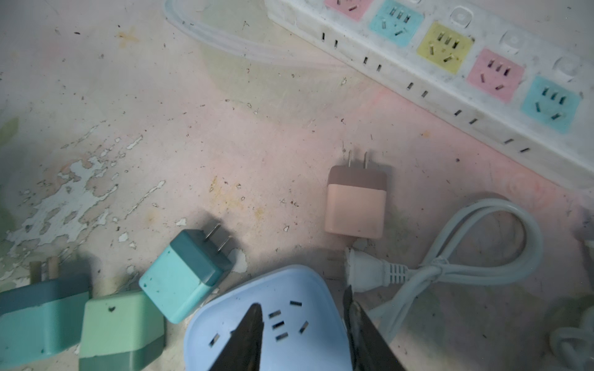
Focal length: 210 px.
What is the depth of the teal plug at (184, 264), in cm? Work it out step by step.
Actual size: about 4.2 cm
Endpoints: (166, 248), (212, 289)
Apparent size = sqrt((212 - 166)^2 + (289 - 248)^2) = 62 px
Distance = focal length * actual size / apparent size = 210 * 4.2 / 62 = 14.2 cm
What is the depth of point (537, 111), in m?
0.15
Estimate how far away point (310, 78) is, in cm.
19.7
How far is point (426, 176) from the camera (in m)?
0.17
